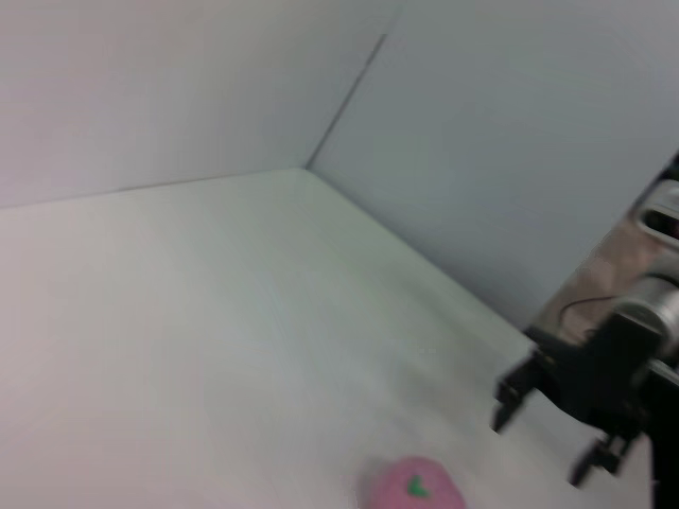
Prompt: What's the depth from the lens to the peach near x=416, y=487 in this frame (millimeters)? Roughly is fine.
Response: 412

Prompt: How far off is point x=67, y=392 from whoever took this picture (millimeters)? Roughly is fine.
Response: 389

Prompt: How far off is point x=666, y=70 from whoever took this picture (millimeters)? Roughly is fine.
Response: 704

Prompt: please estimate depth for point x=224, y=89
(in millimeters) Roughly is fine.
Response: 620

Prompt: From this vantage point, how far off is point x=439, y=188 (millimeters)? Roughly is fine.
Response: 842

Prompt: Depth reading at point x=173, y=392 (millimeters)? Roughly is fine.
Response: 434

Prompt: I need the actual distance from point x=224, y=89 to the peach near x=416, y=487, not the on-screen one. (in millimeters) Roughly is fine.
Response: 402

